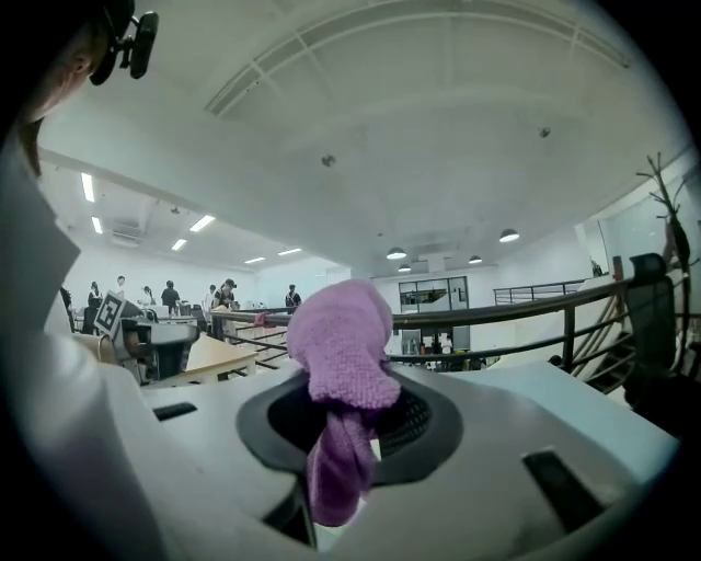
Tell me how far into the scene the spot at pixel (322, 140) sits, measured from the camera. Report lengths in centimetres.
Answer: About 217.2 centimetres
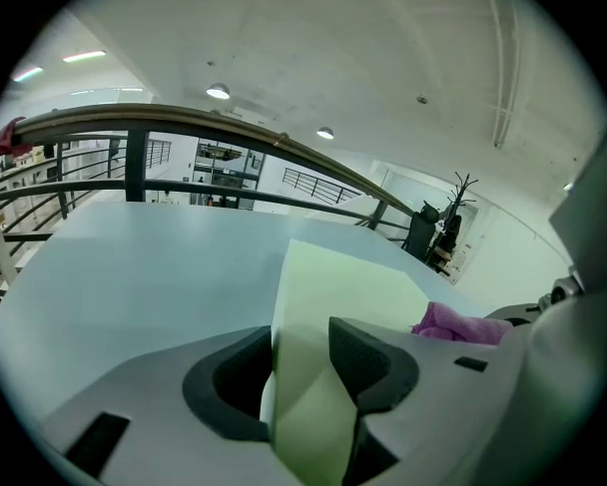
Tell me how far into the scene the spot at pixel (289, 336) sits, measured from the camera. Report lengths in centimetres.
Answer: About 11.0 centimetres
